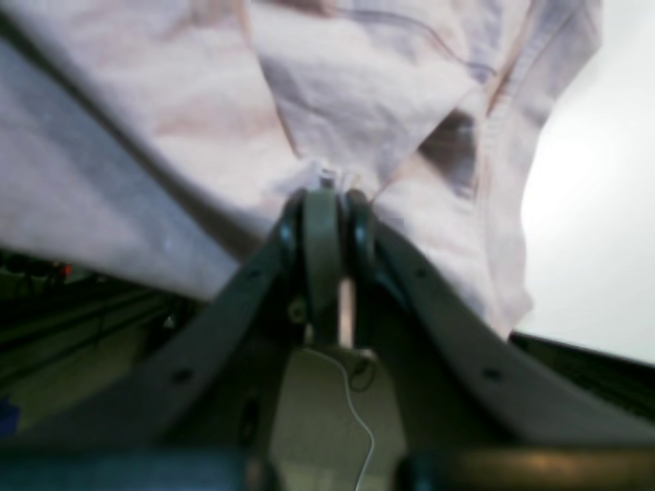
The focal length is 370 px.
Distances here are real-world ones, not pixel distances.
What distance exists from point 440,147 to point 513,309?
0.242 ft

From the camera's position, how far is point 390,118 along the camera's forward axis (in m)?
0.141

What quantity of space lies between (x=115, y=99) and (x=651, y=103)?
24.6cm

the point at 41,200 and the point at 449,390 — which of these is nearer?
the point at 449,390

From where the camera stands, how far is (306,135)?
5.69 inches

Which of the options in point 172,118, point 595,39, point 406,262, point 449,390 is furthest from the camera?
point 595,39

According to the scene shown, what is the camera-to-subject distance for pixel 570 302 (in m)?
0.181

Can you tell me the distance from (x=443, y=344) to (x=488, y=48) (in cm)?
14.2

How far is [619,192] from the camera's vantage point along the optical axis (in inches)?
7.24

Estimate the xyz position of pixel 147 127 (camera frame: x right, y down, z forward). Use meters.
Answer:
(-0.060, -0.040, 0.128)

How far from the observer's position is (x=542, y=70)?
0.531ft

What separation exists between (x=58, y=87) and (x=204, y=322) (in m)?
0.133

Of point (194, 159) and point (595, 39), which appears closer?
point (194, 159)

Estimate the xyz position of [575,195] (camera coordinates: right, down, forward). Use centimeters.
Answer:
(12.3, -2.5, 18.0)

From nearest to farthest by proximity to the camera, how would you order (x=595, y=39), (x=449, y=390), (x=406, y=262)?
(x=449, y=390) < (x=406, y=262) < (x=595, y=39)

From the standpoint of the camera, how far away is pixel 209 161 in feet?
0.435

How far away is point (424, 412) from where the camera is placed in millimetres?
72

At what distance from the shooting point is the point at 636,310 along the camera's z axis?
0.187 meters

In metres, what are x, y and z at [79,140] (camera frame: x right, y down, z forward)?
(-0.096, -0.041, 0.147)

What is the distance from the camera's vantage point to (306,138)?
14.5cm

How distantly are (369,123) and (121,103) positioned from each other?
0.086 metres

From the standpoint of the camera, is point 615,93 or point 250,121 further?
point 615,93

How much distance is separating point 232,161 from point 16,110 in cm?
8.7
